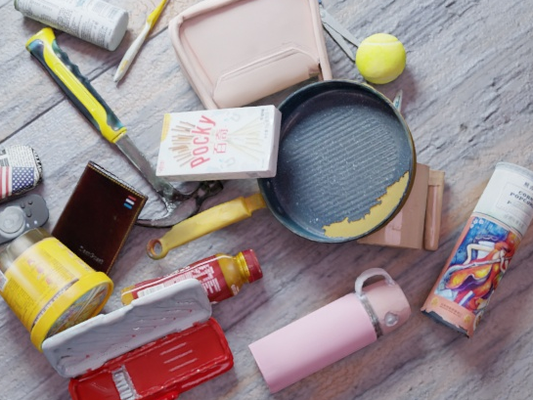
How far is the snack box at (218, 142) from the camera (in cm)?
110.7
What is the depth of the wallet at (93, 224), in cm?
113.9
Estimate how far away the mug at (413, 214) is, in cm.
112.2
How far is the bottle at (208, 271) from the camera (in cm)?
111.9
